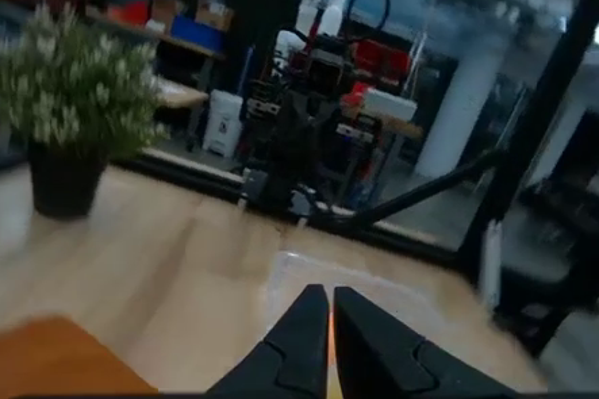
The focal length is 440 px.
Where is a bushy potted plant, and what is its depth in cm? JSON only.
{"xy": [69, 84], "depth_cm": 42.7}
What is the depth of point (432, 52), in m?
4.783
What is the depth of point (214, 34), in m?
4.557
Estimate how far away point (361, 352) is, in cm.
7.8
